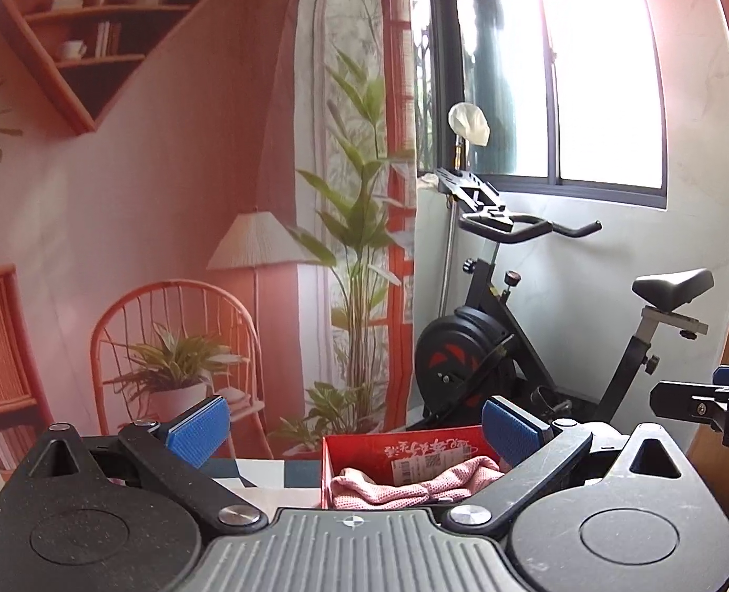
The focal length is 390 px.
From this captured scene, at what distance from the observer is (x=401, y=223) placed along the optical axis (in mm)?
1115

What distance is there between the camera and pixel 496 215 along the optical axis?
121.0 centimetres

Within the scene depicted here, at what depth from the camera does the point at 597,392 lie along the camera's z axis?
3.998 ft

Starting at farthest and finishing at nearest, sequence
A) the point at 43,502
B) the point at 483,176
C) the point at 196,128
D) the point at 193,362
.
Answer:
the point at 483,176 > the point at 193,362 > the point at 196,128 > the point at 43,502

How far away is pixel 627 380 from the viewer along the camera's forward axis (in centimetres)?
90.5

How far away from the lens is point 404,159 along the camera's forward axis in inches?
42.41

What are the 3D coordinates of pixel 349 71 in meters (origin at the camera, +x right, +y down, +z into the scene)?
(-0.037, -0.592, 0.916)

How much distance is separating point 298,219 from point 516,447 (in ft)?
2.860

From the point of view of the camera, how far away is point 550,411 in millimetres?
914

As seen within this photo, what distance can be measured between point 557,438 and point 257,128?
885 mm

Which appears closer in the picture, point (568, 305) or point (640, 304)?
point (640, 304)

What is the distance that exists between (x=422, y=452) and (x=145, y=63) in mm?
915

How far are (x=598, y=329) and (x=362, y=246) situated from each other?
884 mm

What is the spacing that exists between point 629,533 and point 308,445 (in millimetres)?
1115

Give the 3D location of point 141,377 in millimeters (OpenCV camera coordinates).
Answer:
(-499, 182, 767)

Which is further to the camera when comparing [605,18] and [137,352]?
[605,18]

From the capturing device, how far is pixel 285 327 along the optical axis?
0.966m

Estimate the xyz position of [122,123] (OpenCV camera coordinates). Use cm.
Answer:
(-48.7, -35.5, 63.2)

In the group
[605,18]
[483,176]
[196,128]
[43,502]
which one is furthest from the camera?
[483,176]

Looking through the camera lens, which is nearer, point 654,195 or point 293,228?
point 293,228

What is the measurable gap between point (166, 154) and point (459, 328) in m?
1.098

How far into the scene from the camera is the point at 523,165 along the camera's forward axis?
1.555 m

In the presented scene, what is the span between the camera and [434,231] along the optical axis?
1.653 metres
